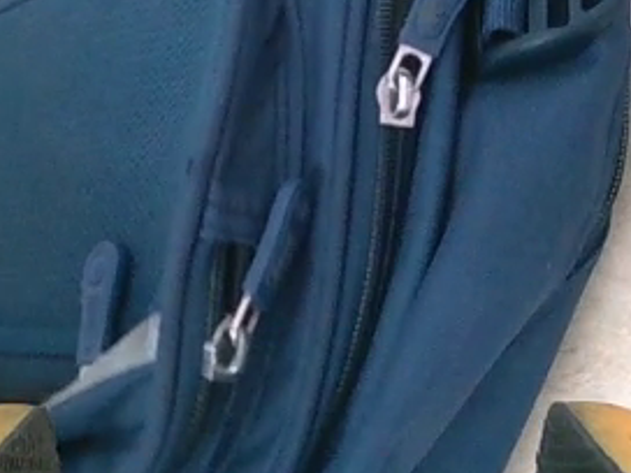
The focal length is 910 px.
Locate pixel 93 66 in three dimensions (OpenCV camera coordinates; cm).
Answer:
(-5.6, -4.3, 22.7)

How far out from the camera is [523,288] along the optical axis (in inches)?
7.34

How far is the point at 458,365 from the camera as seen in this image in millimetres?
185

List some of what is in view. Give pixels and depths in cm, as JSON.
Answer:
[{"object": "backpack", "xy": [68, 124], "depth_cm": 23.3}]

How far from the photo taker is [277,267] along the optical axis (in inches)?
7.53

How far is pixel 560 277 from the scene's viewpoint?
19.7cm

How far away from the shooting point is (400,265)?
0.19 metres

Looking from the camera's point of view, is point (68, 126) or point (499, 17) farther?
point (68, 126)

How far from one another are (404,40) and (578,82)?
0.04m

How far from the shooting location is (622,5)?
6.96 inches

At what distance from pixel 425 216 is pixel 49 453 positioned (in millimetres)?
106

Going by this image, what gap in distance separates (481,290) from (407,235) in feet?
0.06

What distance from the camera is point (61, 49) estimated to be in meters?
0.23

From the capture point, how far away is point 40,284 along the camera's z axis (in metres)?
0.24

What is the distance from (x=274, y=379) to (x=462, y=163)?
60 millimetres

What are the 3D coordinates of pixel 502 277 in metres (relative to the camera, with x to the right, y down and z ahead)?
(0.037, 0.008, 0.184)
